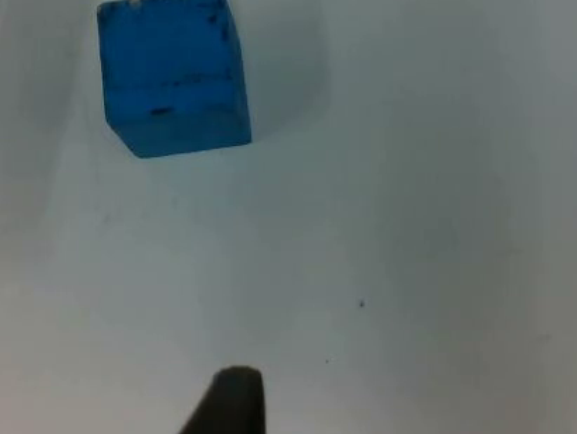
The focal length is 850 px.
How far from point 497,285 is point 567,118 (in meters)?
0.078

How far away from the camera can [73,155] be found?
36.8 centimetres

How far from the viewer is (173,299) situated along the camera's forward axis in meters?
0.351

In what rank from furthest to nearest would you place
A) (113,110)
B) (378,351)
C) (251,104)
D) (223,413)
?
1. (251,104)
2. (378,351)
3. (113,110)
4. (223,413)

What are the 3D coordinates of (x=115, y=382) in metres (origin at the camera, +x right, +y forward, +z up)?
(-0.069, 0.345, -0.066)

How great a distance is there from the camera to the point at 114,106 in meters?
0.316

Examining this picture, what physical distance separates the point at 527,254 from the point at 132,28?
0.180 m

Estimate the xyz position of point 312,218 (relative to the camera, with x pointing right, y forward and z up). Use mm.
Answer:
(10, 356, -1)

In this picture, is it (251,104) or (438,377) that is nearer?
(438,377)

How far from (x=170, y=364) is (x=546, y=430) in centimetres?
14.9

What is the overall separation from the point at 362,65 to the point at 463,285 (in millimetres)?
105

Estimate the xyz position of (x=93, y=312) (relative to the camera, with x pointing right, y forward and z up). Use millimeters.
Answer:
(-79, 352, -39)

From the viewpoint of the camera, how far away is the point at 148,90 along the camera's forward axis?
12.49 inches

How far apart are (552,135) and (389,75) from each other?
2.88 inches

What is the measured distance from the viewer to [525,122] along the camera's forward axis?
361mm

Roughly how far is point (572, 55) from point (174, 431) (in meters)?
0.228

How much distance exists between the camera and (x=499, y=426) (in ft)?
1.094

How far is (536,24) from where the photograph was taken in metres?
0.371

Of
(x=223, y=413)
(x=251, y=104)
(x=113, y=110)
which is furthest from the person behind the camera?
(x=251, y=104)

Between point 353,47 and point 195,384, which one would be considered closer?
point 195,384

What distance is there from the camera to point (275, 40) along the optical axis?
0.375 m

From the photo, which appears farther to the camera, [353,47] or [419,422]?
[353,47]

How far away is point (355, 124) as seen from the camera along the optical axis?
14.35 inches
